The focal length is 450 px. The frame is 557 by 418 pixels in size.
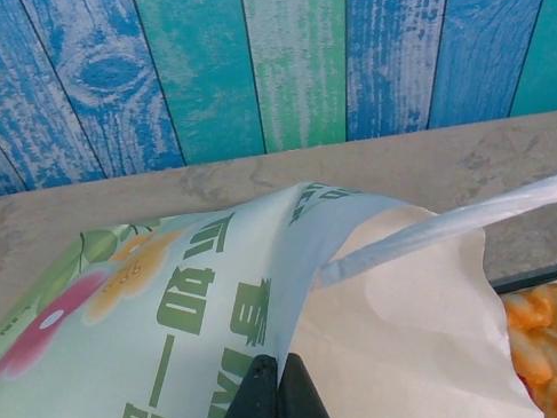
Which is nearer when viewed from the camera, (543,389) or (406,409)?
(406,409)

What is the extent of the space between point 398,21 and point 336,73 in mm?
76

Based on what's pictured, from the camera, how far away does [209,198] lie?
46.3cm

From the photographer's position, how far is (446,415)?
0.158 metres

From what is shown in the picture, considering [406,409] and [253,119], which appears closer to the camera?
[406,409]

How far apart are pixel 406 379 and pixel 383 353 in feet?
0.041

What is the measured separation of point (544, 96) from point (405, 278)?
0.457m

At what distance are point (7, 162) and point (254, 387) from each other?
0.524 metres

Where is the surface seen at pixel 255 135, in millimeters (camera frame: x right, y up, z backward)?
(-26, 82, -507)

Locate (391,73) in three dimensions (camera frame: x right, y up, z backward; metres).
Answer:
(0.118, 0.141, -0.472)

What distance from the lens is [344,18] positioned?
431 millimetres

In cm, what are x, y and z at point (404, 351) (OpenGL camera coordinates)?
(4.6, -5.2, -16.1)

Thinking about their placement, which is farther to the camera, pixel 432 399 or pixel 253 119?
pixel 253 119

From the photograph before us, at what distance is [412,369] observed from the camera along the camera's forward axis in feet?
0.525

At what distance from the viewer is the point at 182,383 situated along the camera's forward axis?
141 millimetres

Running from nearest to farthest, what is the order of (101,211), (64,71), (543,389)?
1. (543,389)
2. (64,71)
3. (101,211)

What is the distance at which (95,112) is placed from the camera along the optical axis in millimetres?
469

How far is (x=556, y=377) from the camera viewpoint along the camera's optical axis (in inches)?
10.89

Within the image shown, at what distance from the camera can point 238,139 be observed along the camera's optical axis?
1.668 feet

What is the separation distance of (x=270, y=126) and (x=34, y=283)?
284mm

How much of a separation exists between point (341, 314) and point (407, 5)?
36.6 centimetres

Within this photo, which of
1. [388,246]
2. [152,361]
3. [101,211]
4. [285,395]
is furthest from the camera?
[101,211]

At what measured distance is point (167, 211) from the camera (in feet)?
1.500
